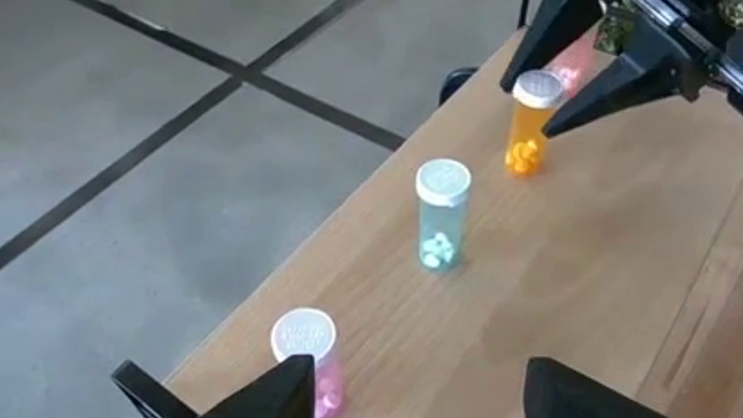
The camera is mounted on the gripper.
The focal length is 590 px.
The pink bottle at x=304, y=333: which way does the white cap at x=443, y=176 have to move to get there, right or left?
left

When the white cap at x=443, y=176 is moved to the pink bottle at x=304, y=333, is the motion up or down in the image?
down

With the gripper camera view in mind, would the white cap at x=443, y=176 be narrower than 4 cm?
yes

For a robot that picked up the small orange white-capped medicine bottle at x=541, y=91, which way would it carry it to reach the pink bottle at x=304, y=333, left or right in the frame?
left

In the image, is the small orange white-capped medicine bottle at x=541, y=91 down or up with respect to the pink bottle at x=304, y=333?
up

